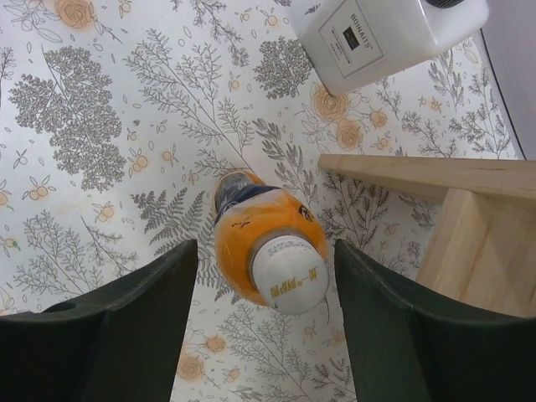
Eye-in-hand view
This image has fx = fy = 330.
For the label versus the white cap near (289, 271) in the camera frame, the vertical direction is up.
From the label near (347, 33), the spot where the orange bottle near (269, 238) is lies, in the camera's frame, 5.9 centimeters left, 14.4 centimeters down and 9.6 centimeters back.
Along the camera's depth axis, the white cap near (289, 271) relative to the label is closer.
